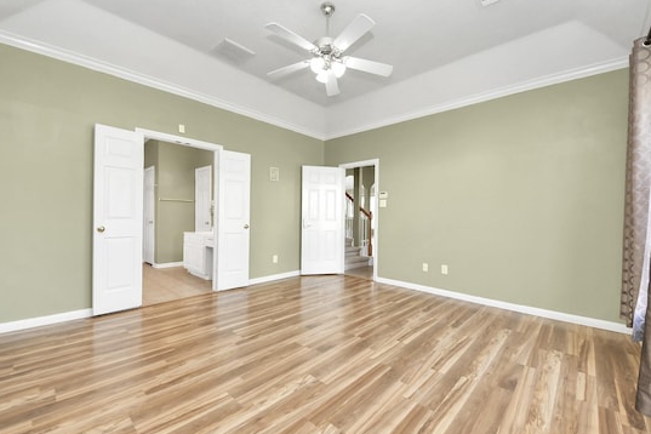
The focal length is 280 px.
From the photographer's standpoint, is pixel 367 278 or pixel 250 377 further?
pixel 367 278

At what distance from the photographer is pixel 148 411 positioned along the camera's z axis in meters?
1.71

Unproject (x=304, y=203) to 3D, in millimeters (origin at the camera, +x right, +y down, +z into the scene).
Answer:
(-386, -279, 5494)

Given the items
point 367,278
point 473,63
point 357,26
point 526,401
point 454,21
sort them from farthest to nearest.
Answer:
point 367,278 > point 473,63 > point 454,21 > point 357,26 > point 526,401

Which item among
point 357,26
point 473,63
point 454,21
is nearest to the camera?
point 357,26

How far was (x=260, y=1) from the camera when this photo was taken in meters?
2.80

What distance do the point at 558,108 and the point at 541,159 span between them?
62 centimetres

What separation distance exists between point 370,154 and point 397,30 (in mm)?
2219

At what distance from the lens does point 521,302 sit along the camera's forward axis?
344 centimetres

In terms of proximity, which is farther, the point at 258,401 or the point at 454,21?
the point at 454,21

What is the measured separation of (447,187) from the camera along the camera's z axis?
413 cm

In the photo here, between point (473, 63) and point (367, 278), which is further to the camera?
point (367, 278)

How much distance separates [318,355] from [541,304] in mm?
2877

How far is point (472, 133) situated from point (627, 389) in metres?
3.16

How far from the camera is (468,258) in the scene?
391 cm

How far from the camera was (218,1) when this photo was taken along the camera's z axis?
2835mm

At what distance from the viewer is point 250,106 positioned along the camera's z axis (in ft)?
15.1

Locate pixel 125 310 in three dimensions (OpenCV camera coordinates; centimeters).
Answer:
(-242, 114, 346)

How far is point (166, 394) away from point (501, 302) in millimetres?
3818

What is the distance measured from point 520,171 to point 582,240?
3.44ft

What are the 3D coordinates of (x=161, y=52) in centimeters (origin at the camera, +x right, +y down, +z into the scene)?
(-202, -204, 350)

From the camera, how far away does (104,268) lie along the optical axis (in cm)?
331

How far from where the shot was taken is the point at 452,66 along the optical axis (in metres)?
3.70
